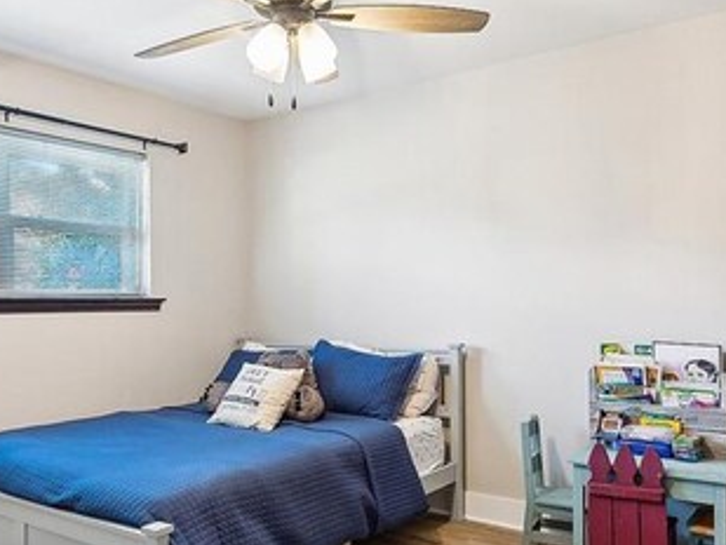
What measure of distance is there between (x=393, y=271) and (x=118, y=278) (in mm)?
1581

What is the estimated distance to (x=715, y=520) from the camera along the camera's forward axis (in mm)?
2764

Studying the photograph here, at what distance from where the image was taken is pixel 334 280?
440cm

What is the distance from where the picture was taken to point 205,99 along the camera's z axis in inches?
171

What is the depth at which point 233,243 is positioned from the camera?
4736 mm

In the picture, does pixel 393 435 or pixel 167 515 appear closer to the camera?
pixel 167 515

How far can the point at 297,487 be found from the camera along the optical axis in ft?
8.95

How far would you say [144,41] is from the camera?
336 cm

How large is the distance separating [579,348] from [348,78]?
6.11 feet

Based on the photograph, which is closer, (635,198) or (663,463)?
(663,463)

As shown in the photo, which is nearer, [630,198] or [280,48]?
[280,48]

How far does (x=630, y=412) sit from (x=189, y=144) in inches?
115

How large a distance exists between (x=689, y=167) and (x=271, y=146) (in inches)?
98.7

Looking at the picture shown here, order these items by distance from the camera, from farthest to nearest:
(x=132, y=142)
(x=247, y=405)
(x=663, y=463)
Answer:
(x=132, y=142)
(x=247, y=405)
(x=663, y=463)

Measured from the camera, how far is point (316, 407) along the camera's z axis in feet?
11.7

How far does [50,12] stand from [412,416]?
8.31ft

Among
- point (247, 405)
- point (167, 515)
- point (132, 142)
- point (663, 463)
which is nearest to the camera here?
point (167, 515)

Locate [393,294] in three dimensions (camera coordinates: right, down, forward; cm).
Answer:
(16, 14, 418)

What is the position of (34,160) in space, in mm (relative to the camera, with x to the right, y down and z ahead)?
(-1697, -570, 3585)

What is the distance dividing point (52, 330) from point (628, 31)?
3140mm

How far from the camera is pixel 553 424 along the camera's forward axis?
11.9ft

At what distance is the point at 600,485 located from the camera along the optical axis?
9.78 ft

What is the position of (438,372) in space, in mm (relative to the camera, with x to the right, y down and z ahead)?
(388, 540, 3870)
